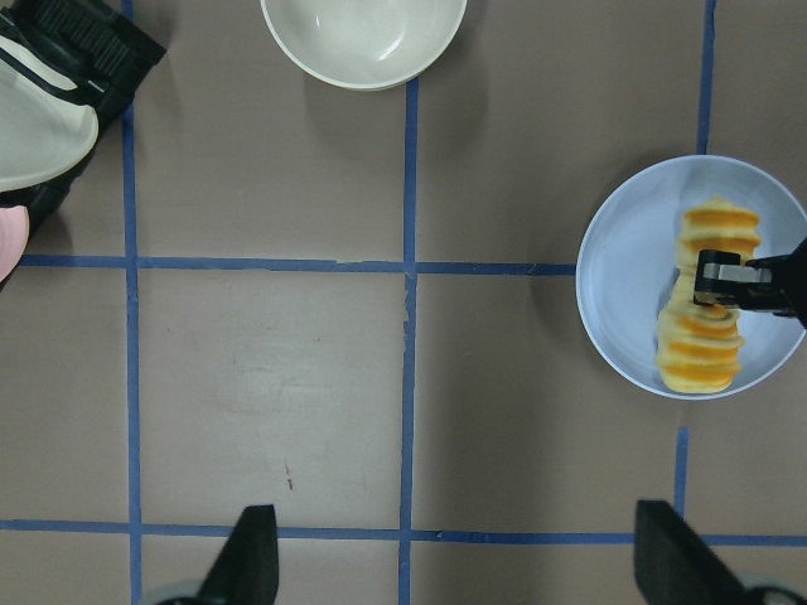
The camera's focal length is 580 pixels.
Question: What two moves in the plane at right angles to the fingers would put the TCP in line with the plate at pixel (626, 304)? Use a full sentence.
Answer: The in-plane displacement between the gripper axis and the plate at pixel (626, 304) amounts to 6.8 in right and 0.8 in up.

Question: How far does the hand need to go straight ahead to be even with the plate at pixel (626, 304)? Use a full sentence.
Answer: The remaining forward travel before the fingers are even with the plate at pixel (626, 304) is 13.6 in.

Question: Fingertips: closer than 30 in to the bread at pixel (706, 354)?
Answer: yes

